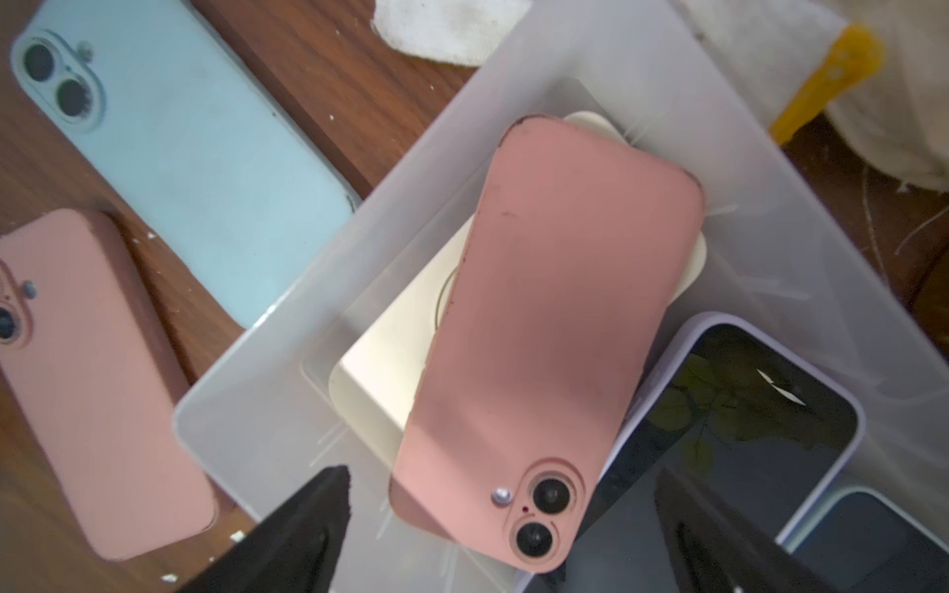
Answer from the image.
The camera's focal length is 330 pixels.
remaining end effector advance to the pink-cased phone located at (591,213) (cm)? 6 centimeters.
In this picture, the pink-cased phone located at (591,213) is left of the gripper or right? Right.
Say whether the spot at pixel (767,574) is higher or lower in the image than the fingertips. Lower.
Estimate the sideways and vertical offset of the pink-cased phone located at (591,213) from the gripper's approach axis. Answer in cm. Right 4 centimeters, up 6 centimeters.
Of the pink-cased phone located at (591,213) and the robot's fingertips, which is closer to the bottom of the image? The robot's fingertips.
